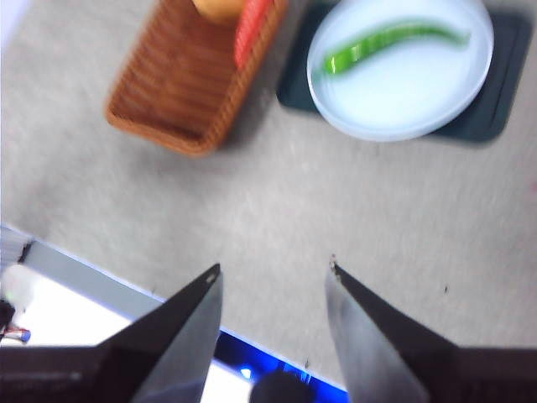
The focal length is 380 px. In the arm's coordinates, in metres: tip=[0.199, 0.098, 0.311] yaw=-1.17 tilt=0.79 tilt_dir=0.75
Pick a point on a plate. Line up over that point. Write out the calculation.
Plate: pixel (402, 101)
Where the gripper would land: (366, 328)
Gap right in the image ≈ 0.060 m
Gap up in the image ≈ 0.249 m
Image right, in the arm's axes = (cos(yaw), sin(yaw)) = (cos(-1.17), sin(-1.17)) = (0.390, -0.921)
Image up, in the arm's axes = (-sin(yaw), cos(yaw)) = (0.921, 0.390)
Move = gap right × image right + gap up × image up = 0.060 × (0.390, -0.921) + 0.249 × (0.921, 0.390) = (0.253, 0.042) m
Target = tip + move = (0.199, 0.098) + (0.253, 0.042) = (0.452, 0.140) m
Distance to move = √(0.253² + 0.042²) = 0.256 m
Already lined up (within 0.02 m)? 0.256 ≥ 0.02, so no
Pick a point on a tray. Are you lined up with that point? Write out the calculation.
Tray: pixel (495, 117)
Where the gripper would land: (366, 328)
Gap right in the image ≈ 0.150 m
Gap up in the image ≈ 0.211 m
Image right, in the arm's axes = (cos(yaw), sin(yaw)) = (cos(-1.17), sin(-1.17)) = (0.390, -0.921)
Image up, in the arm's axes = (-sin(yaw), cos(yaw)) = (0.921, 0.390)
Move = gap right × image right + gap up × image up = 0.150 × (0.390, -0.921) + 0.211 × (0.921, 0.390) = (0.253, -0.056) m
Target = tip + move = (0.199, 0.098) + (0.253, -0.056) = (0.452, 0.042) m
Distance to move = √(0.253² + (-0.056)²) = 0.259 m
Lined up (within 0.02 m)? 0.259 ≥ 0.02, so no
